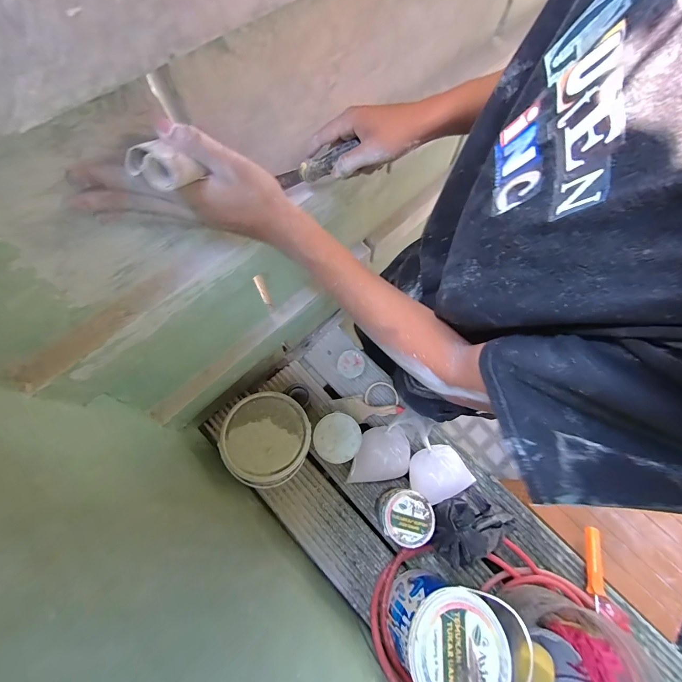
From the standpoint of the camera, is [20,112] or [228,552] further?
[228,552]

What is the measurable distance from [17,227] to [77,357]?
14.9 centimetres

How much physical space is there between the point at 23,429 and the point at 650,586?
4.497ft

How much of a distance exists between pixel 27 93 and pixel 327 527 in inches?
33.90

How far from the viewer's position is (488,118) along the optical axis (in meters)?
0.273

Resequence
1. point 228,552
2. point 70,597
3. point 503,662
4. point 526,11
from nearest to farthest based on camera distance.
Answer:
point 70,597 < point 228,552 < point 503,662 < point 526,11

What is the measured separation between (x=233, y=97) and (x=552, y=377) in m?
0.387

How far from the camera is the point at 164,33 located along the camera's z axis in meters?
0.214

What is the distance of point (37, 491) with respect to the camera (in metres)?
0.264

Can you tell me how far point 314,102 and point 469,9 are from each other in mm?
320

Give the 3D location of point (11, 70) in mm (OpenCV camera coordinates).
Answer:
(-184, -151, 177)

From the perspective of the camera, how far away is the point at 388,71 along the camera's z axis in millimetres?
447

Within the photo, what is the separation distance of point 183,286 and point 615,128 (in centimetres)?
41.5

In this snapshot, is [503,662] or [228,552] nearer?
[228,552]

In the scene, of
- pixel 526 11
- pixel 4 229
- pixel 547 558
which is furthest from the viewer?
pixel 547 558

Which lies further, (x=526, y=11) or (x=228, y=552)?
(x=526, y=11)

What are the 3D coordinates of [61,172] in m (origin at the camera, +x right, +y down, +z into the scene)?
(-0.229, -0.138, 0.259)

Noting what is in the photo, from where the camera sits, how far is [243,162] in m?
0.284

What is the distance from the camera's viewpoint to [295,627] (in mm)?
459

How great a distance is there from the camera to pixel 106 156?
274mm

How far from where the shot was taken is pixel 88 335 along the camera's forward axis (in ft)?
1.196

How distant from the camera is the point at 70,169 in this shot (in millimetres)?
261

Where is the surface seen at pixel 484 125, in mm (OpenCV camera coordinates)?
(127, -192, 278)
